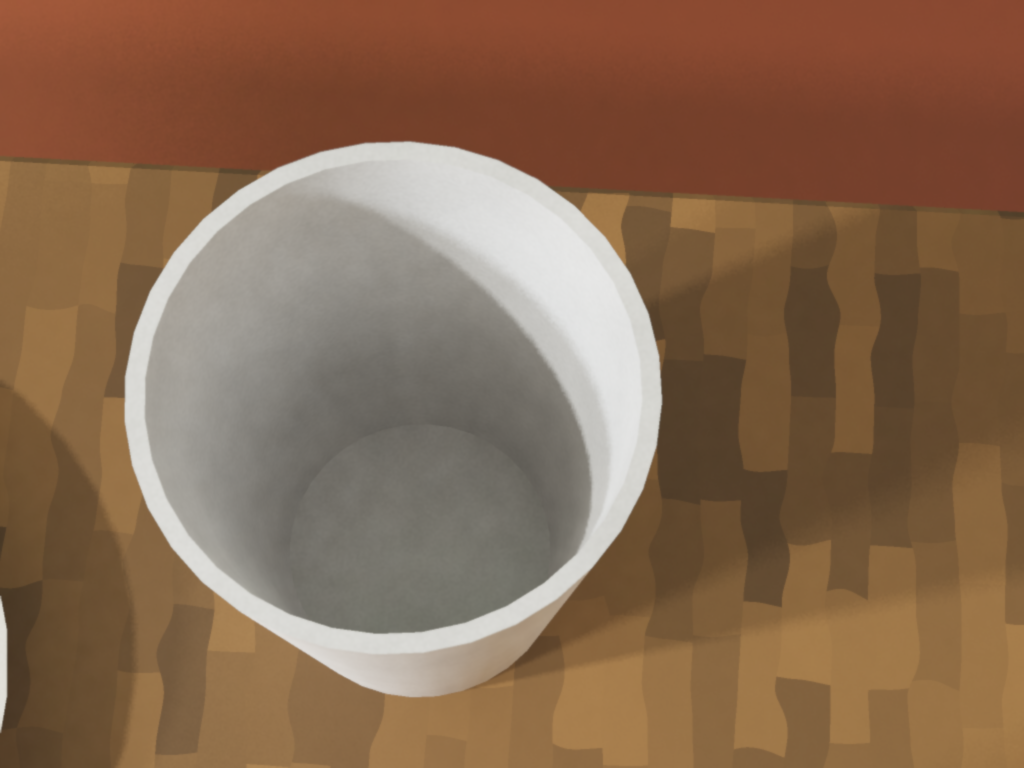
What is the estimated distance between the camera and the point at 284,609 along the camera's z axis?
1.310ft

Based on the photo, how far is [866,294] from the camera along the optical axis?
465 mm

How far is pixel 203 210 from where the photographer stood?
0.470m

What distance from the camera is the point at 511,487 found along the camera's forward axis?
0.448 m

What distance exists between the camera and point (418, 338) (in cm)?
41.5

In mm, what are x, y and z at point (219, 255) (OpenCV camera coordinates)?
(-47, -20, 357)

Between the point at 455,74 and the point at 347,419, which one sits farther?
the point at 455,74

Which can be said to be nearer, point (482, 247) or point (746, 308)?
point (482, 247)

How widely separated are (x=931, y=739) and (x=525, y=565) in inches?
3.39

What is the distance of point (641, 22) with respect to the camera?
47.61 inches

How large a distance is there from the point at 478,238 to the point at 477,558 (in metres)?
0.091

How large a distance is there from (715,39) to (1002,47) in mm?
154

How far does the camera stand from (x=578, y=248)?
35.4cm

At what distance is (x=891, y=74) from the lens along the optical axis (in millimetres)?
1200

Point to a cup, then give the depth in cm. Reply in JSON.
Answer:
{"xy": [394, 409], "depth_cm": 44.4}

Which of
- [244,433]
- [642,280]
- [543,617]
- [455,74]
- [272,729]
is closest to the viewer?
[543,617]

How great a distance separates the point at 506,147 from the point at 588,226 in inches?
33.13

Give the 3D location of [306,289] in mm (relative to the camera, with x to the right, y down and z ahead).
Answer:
(-35, -16, 386)
